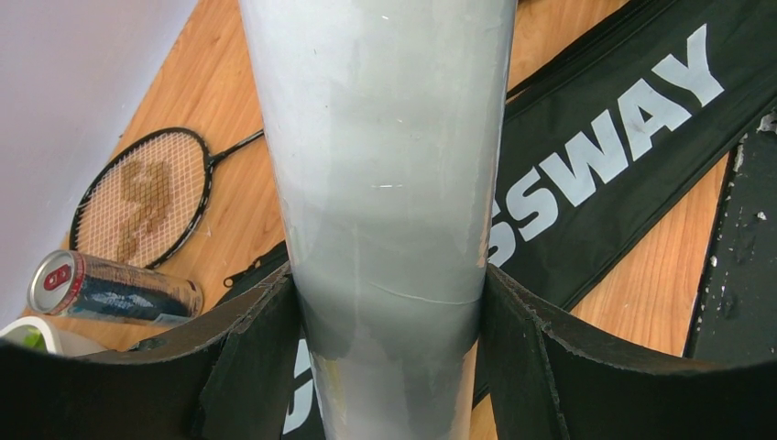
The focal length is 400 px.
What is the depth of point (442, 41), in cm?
7.2
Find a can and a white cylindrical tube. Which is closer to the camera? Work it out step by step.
Can: at (90, 288), depth ≈ 31.5 cm
White cylindrical tube: at (381, 71), depth ≈ 7.3 cm
Comparison: 7.3 < 31.5
Answer: white cylindrical tube
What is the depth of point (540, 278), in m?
0.30
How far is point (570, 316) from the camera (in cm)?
9.5
